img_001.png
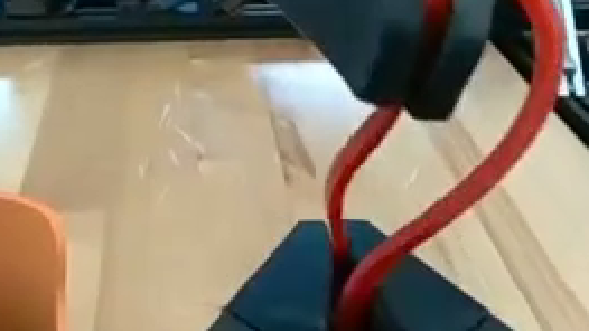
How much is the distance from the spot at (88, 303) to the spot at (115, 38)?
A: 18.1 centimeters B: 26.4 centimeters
B

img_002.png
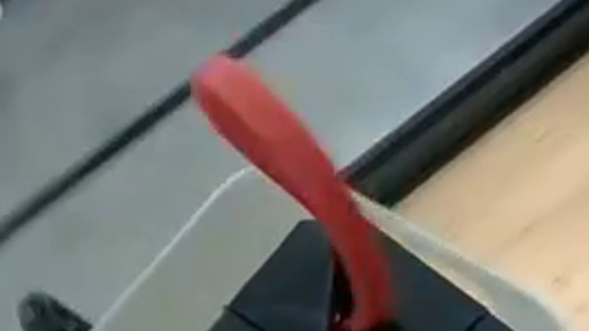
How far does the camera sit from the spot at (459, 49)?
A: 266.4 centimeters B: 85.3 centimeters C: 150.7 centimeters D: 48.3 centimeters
C

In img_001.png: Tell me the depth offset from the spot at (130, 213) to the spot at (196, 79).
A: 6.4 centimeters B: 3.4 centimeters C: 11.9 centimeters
C

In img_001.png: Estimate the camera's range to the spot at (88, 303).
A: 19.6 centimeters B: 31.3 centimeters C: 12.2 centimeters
B

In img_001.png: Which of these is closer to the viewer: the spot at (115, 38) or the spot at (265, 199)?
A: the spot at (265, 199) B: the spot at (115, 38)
A

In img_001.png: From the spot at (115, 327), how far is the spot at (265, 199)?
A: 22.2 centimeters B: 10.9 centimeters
B

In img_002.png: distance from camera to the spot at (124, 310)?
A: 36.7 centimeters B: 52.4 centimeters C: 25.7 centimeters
C

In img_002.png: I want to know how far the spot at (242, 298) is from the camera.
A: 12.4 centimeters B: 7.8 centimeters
B

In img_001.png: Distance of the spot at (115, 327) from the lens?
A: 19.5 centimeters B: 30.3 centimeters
B

